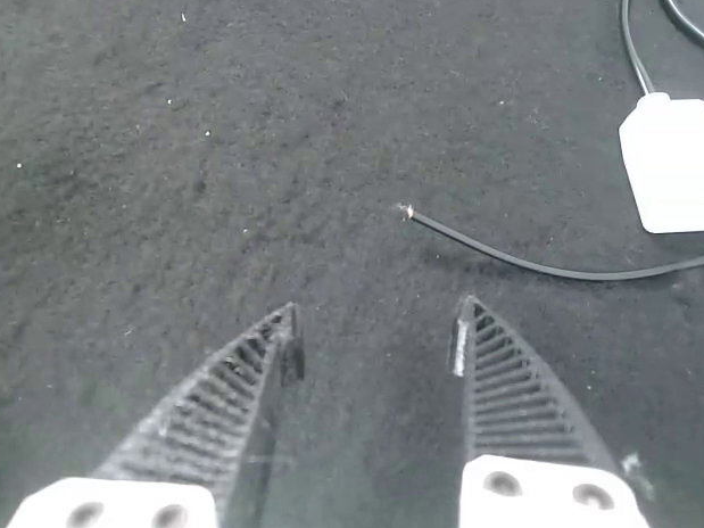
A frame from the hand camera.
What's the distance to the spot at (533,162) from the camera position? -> 20.5 centimeters
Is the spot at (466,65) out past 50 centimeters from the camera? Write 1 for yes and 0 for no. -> 0
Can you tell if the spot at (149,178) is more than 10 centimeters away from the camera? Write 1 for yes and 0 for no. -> 1
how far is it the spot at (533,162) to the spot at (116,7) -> 19.2 centimeters
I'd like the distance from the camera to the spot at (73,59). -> 21.6 centimeters
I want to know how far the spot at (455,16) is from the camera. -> 23.0 centimeters
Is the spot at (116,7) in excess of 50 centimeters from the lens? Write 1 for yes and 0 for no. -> 0
